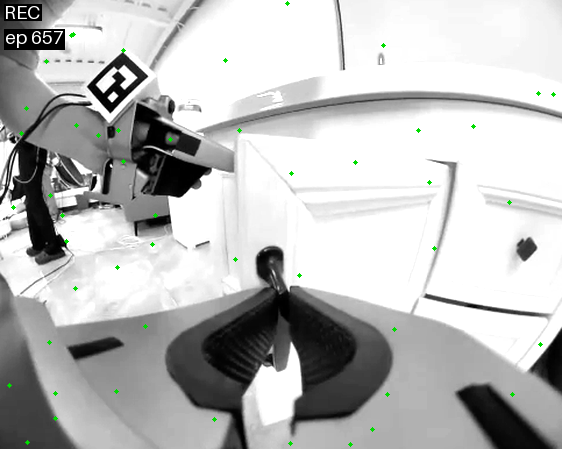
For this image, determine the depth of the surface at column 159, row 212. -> about 1.591 metres
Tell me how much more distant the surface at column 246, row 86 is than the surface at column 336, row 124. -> about 0.688 metres
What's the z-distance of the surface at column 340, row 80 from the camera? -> about 0.221 metres
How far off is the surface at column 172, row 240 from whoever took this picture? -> about 1.474 metres
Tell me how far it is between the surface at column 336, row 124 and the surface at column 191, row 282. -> about 1.120 metres
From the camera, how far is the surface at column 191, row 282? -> about 1.009 metres
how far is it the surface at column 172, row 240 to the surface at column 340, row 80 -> about 1.703 metres
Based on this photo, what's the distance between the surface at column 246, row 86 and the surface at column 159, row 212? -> about 1.435 metres
